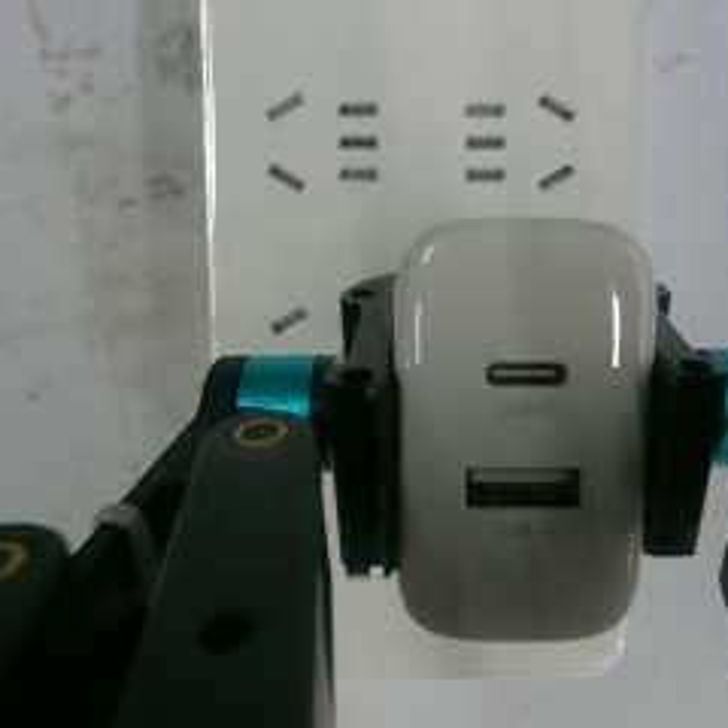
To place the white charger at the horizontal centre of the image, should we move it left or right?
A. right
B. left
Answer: B
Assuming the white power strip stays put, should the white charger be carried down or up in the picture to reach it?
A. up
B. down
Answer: A
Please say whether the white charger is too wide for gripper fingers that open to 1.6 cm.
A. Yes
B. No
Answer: A
